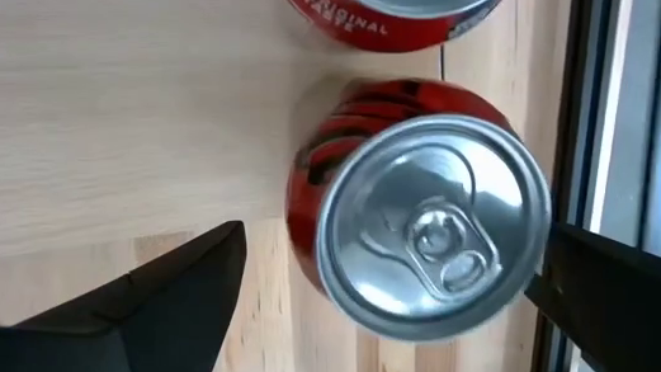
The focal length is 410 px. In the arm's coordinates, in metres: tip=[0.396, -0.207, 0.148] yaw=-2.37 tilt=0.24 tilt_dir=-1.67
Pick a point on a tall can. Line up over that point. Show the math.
Tall can: pixel (419, 198)
Where the gripper would land: (409, 238)
Error right in the picture ≈ -0.003 m
Error up in the picture ≈ 0.016 m
Picture right, in the arm's axes = (cos(yaw), sin(yaw)) = (cos(-2.37), sin(-2.37)) = (-0.717, -0.697)
Picture up, in the arm's axes = (-sin(yaw), cos(yaw)) = (0.697, -0.717)
Move = error right × picture right + error up × picture up = -0.003 × (-0.717, -0.697) + 0.016 × (0.697, -0.717) = (0.013, -0.009) m
Target = tip + move = (0.396, -0.207) + (0.013, -0.009) = (0.409, -0.216) m
Length of the move = √(0.013² + (-0.009)²) = 0.016 m
Lined up to begin with (within 0.02 m)? 0.016 < 0.02, so yes
